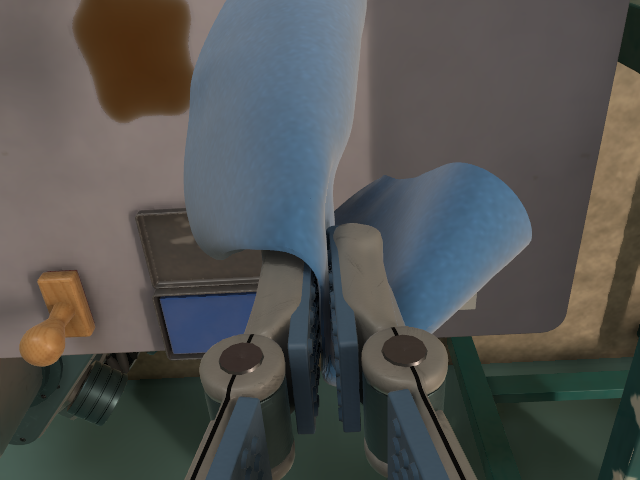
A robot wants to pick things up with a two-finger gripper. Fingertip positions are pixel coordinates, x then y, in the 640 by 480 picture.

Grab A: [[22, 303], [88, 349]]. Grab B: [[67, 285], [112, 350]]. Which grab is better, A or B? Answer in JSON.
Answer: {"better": "A", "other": "misses"}

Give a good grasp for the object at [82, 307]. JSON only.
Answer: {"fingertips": [[22, 299], [70, 362]]}

